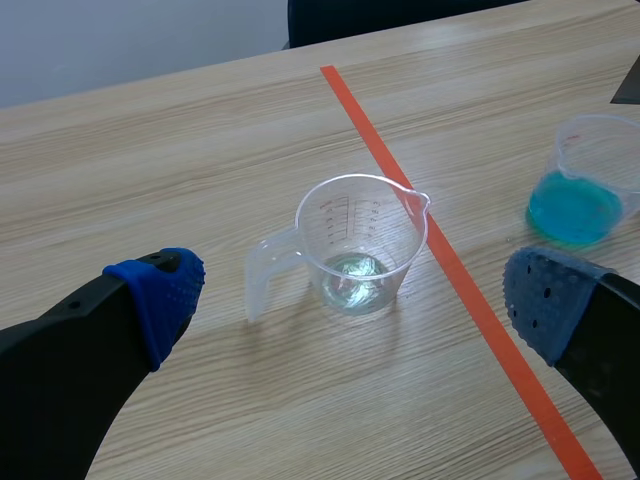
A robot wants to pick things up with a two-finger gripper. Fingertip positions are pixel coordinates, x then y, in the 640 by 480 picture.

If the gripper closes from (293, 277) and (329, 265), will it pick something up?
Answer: Yes

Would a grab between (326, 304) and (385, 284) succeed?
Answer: No

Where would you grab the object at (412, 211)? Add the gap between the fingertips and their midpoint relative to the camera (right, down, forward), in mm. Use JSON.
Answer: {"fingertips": [[378, 259], [447, 252]], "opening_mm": 52, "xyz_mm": [66, 6, 290]}

